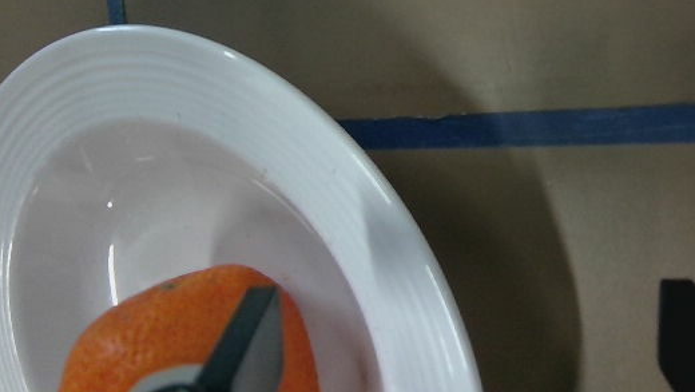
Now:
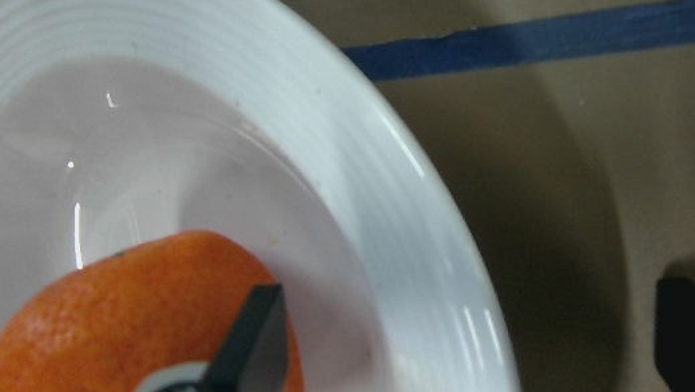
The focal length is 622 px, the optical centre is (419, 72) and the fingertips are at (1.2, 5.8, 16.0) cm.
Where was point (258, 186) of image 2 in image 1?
[277, 230]
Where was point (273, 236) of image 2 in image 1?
[287, 272]
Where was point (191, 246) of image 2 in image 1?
[238, 279]
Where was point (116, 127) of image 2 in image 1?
[153, 174]
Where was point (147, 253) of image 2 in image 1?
[203, 284]
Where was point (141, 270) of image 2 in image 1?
[202, 300]
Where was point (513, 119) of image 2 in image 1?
[492, 191]
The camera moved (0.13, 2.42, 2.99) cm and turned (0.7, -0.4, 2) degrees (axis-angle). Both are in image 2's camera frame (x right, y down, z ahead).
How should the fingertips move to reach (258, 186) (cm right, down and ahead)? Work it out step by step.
Same point in image 1: (277, 230)
Lens distortion: small
Corrected for the turn = (277, 230) rotated by (-0.7, 0.4, -2) degrees = (287, 243)
Shift in y = 243 - 186 = 57 px
Pixels from centre = 243 - 72 = 171 px
Depth = (focal length * move down - pixels from centre * move ahead) / shift = (622 * 2.42 - 171 * 2.99) / 57 = (1505.24 - 511.29) / 57 = 993.95 / 57 = 17.4 cm
Right of the camera = (x - centre x) * depth / focal length = (258 - 419) * 17.4 / 622 = -4.5 cm
Down from the camera = (y - centre y) * depth / focal length = (186 - 72) * 17.4 / 622 = 3.2 cm
Offset = (right, down, depth) - fingertips = (-4.5, 3.2, 17.4) - (1.2, 5.8, 16.0) = (-5.7, -2.6, 1.4) cm
Between the fingers? no
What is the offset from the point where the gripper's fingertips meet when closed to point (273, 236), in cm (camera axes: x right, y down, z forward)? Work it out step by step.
Same point in image 1: (287, 272)
Lens distortion: small
Corrected for the turn = (287, 272) rotated by (-0.7, 0.4, -2) degrees = (298, 285)
Shift in y = 285 - 236 = 49 px
Pixels from centre = 285 - 72 = 213 px
Depth = (focal length * move down - pixels from centre * move ahead) / shift = (622 * 2.42 - 213 * 2.99) / 49 = (1505.24 - 636.87) / 49 = 868.37 / 49 = 17.7 cm
Right of the camera = (x - centre x) * depth / focal length = (273 - 419) * 17.7 / 622 = -4.2 cm
Down from the camera = (y - centre y) * depth / focal length = (236 - 72) * 17.7 / 622 = 4.7 cm
Offset = (right, down, depth) - fingertips = (-4.2, 4.7, 17.7) - (1.2, 5.8, 16.0) = (-5.4, -1.1, 1.7) cm
Between the fingers? no
